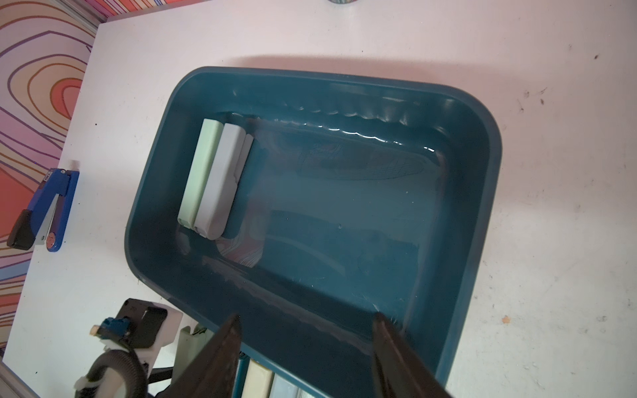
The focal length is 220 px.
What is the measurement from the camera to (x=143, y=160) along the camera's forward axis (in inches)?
15.30

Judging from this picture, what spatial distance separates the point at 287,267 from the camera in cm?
26.8

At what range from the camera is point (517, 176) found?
210mm

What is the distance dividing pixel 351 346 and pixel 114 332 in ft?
0.684

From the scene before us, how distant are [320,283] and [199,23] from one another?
1.509 ft

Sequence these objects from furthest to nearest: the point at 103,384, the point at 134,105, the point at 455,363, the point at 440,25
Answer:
the point at 134,105 > the point at 440,25 > the point at 455,363 > the point at 103,384

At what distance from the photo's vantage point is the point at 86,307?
1.230 ft

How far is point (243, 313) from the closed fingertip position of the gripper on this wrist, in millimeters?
158

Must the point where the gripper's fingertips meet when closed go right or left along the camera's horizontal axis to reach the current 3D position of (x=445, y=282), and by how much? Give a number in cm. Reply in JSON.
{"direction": "right", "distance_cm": 10.9}

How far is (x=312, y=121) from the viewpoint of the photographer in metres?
0.284

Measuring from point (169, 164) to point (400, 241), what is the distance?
0.306 meters

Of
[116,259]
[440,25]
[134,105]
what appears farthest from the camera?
[134,105]

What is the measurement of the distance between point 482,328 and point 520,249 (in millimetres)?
75

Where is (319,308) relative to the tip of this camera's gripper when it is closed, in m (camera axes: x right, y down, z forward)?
(0.011, 0.064, 0.154)

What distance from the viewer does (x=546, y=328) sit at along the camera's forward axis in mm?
187

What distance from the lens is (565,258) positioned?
0.622 feet

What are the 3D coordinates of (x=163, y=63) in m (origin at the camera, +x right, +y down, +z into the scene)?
(-0.271, -0.234, 0.415)

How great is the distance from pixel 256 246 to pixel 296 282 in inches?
2.64

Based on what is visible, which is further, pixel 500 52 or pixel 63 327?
pixel 63 327

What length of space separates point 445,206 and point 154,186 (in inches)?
13.57

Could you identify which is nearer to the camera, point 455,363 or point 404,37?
point 455,363

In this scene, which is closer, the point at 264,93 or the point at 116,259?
the point at 264,93

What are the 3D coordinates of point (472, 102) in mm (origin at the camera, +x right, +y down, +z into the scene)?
(125, -68, 170)

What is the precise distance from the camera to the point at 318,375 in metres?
0.179

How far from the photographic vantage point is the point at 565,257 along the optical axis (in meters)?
0.190

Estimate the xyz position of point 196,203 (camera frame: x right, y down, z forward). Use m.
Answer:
(-0.145, 0.006, 0.288)

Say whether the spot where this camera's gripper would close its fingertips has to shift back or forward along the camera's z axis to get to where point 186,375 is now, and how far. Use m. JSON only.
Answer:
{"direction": "back", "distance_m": 0.031}
